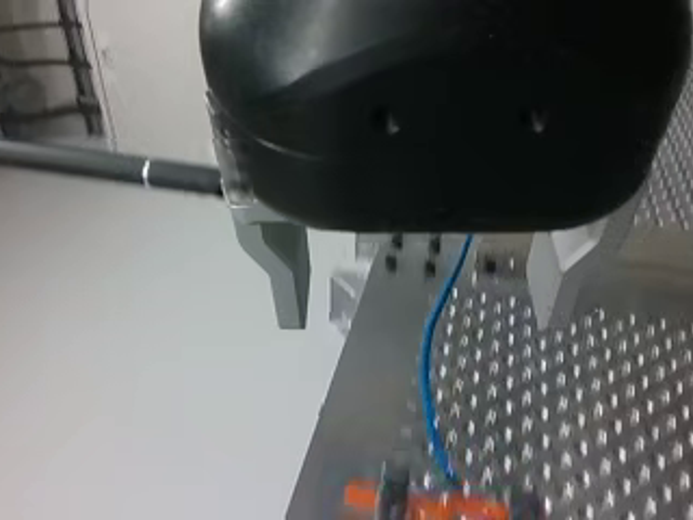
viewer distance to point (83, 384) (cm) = 129.7
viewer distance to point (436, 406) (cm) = 37.2
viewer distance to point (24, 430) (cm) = 120.4
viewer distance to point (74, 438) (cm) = 118.6
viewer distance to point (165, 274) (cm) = 160.6
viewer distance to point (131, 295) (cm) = 153.6
